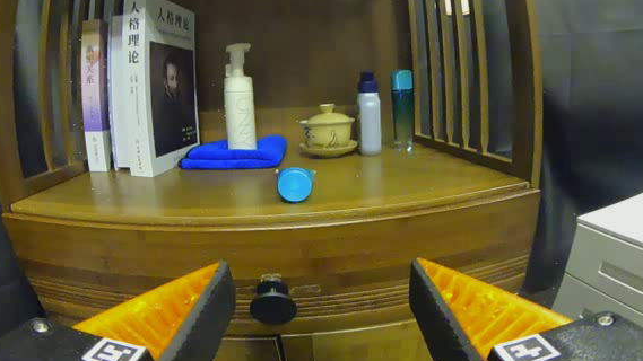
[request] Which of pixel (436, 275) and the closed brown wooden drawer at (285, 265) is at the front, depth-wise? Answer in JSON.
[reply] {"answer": "pixel (436, 275)"}
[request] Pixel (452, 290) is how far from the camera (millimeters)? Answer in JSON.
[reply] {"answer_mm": 129}
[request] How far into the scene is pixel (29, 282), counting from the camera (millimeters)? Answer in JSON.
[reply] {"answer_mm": 283}
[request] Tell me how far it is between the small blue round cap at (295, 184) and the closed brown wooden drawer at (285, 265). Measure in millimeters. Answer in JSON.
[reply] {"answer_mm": 85}
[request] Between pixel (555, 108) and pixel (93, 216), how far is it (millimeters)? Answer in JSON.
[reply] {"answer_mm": 1229}
